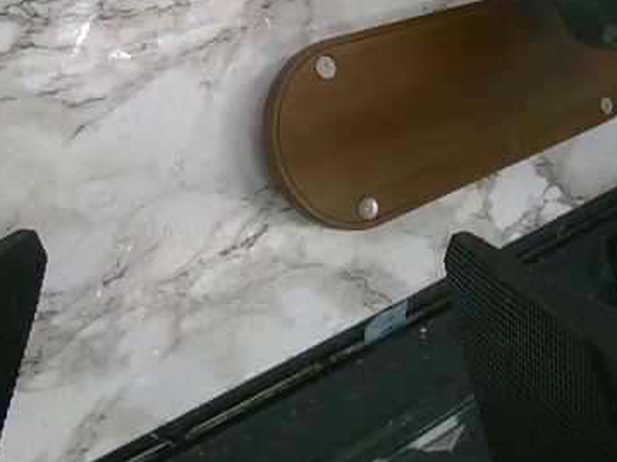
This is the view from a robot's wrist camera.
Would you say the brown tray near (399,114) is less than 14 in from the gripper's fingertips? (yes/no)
Yes.
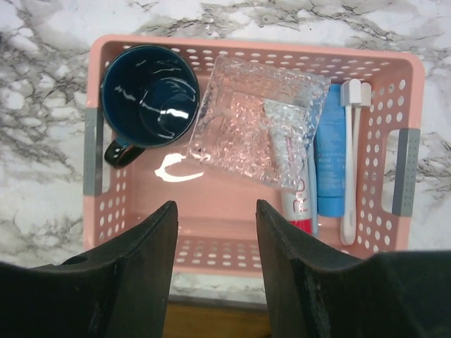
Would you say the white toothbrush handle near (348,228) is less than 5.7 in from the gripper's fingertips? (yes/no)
No.
